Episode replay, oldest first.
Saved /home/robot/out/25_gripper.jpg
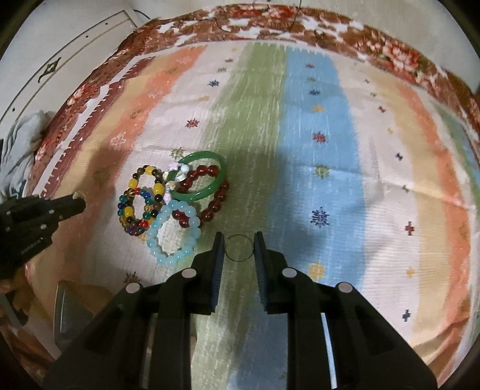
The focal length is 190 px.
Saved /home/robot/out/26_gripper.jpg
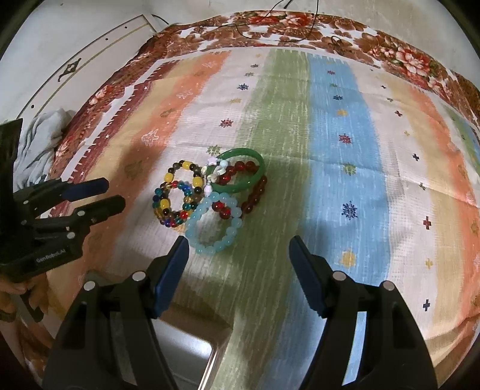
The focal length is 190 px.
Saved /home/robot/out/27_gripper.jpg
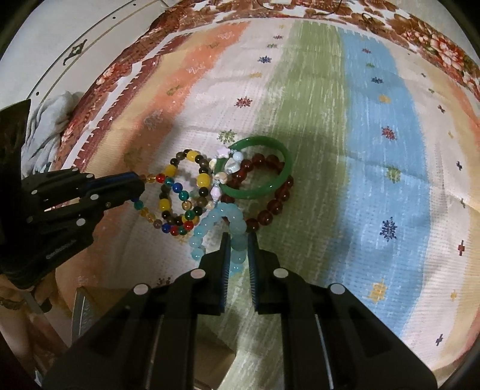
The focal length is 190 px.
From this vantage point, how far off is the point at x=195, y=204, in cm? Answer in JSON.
{"estimate_cm": 17.5}
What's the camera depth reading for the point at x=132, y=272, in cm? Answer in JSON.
{"estimate_cm": 16.7}
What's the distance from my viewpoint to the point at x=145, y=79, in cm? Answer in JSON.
{"estimate_cm": 32.7}
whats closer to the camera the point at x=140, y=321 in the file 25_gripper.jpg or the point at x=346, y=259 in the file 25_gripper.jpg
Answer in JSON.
{"estimate": "point at x=140, y=321 in the file 25_gripper.jpg"}
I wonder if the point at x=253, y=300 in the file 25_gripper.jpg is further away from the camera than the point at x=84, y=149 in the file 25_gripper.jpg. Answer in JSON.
{"estimate": false}
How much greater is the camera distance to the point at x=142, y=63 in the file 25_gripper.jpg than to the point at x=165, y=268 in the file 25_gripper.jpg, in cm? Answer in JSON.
{"estimate_cm": 24.8}
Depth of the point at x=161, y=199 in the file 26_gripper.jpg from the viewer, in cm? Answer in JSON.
{"estimate_cm": 22.9}
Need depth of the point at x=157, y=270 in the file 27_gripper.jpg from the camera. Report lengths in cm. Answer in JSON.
{"estimate_cm": 16.4}
